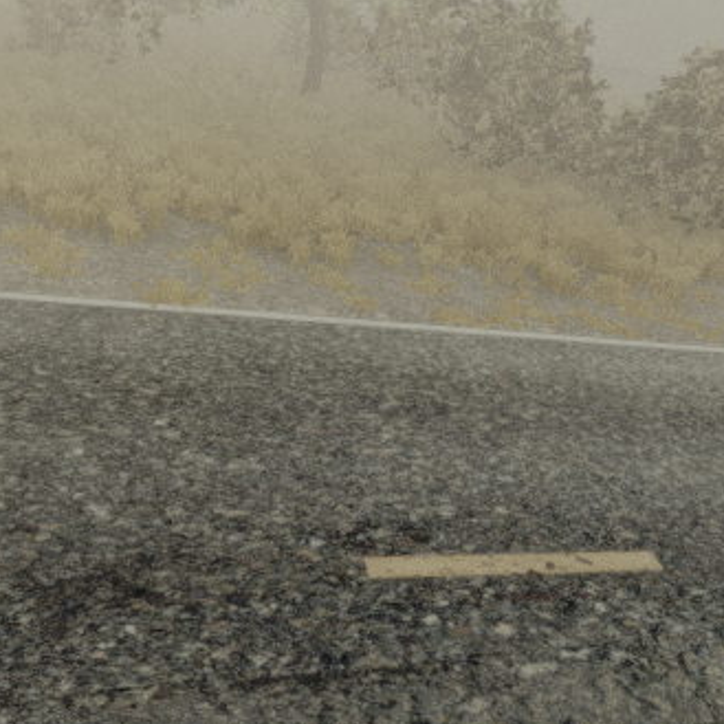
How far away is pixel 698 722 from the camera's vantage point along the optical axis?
409 centimetres

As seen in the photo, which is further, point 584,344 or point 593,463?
point 584,344

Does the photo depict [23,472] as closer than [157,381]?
Yes

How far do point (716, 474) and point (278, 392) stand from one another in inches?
157

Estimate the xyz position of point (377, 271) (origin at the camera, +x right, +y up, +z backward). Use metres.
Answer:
(0.20, 1.23, -9.59)

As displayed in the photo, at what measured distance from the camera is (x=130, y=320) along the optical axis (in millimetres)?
6756

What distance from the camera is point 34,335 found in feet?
20.1

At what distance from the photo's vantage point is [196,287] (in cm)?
806

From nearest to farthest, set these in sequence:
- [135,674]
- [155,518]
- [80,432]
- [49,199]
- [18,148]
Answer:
[135,674] → [155,518] → [80,432] → [49,199] → [18,148]

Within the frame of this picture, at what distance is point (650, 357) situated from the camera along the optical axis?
8559mm

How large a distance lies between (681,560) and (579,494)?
0.85m

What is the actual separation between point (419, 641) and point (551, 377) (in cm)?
402

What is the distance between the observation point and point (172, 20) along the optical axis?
25.3m

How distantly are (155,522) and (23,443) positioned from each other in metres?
1.20

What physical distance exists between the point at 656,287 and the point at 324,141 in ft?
22.3

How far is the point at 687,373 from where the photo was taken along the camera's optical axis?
8.34 metres

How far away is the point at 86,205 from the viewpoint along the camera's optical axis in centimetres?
867

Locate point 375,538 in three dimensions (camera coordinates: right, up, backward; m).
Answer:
(0.08, -1.19, -4.78)

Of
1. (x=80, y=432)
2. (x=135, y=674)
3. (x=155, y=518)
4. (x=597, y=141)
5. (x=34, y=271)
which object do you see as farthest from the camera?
(x=597, y=141)

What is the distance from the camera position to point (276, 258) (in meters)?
9.26

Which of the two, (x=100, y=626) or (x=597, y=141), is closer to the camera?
(x=100, y=626)

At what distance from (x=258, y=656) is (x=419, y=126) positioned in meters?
16.2

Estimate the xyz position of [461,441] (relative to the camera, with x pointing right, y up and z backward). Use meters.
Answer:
(0.84, -0.67, -6.02)
